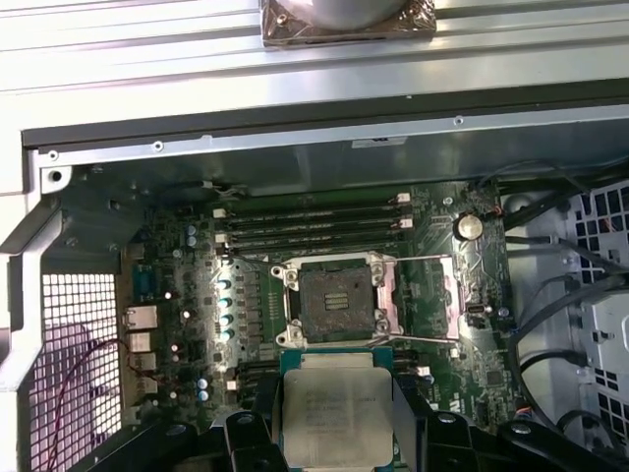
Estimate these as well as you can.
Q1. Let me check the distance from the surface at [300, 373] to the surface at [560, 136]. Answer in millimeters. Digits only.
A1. 195

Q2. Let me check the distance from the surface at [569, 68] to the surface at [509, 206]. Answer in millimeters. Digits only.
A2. 128

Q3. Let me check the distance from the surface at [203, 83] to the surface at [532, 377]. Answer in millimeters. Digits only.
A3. 376

